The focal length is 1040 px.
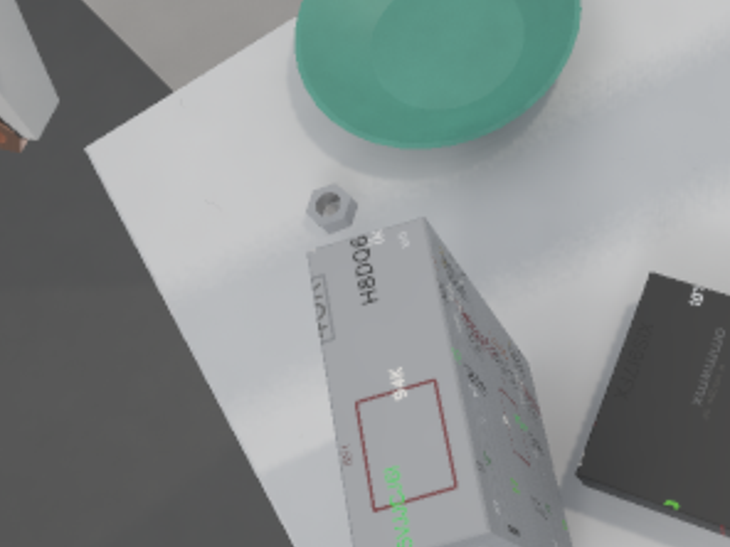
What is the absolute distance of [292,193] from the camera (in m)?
0.520

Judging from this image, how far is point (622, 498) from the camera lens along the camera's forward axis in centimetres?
41.4

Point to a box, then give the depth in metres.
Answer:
(435, 422), 0.284 metres

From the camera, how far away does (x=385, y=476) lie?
28.4 centimetres

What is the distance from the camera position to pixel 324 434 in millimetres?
471

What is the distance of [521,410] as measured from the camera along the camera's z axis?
38.7 cm
